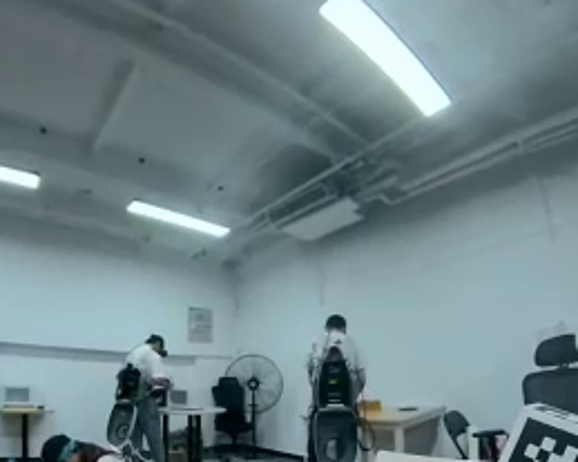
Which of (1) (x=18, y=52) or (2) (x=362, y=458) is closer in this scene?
(1) (x=18, y=52)

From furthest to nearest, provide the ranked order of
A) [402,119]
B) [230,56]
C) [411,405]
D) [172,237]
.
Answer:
[172,237] > [402,119] > [411,405] > [230,56]

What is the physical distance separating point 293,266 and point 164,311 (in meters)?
1.92

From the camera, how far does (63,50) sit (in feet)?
7.21

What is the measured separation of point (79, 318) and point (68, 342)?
0.34 metres

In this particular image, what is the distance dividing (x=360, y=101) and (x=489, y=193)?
1506mm

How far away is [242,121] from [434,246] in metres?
2.27

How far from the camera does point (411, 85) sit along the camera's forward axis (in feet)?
7.23

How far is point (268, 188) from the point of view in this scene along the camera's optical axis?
432.6 centimetres

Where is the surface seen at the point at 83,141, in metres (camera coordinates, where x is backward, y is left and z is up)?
(-3.060, 2.036, 0.995)

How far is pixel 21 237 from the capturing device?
3.33m

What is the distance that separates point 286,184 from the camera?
4.31 m

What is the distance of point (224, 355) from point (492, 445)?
12.656ft

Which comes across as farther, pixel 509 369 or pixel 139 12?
pixel 509 369

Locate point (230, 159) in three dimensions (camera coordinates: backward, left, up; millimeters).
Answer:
(-3763, 625, 807)

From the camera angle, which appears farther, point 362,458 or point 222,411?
point 222,411

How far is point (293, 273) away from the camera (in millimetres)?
4640

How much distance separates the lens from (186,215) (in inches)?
138.91

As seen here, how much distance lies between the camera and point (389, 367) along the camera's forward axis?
338.1 centimetres

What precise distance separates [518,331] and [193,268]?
13.544 ft

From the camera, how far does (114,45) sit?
2110 millimetres

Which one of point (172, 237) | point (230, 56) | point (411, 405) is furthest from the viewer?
point (172, 237)

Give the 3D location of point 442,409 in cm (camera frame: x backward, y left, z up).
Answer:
(-282.7, -149.3, -157.5)
